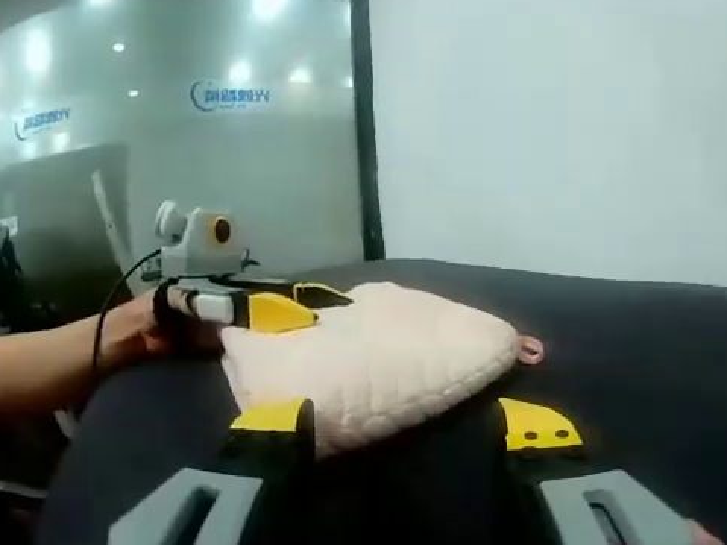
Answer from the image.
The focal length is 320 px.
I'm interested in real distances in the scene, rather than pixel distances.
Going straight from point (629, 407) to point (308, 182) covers 95 cm.
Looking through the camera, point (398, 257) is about 97 cm away.
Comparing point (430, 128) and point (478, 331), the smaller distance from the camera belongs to point (478, 331).
